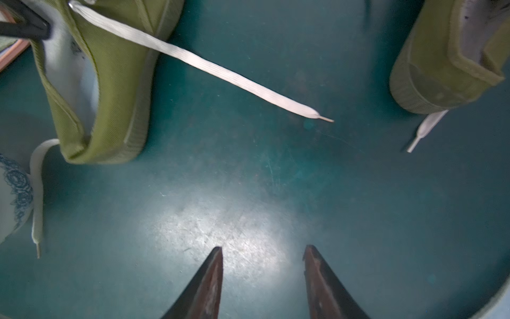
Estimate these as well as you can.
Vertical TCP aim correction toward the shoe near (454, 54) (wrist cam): Up
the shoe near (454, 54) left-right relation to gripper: Right
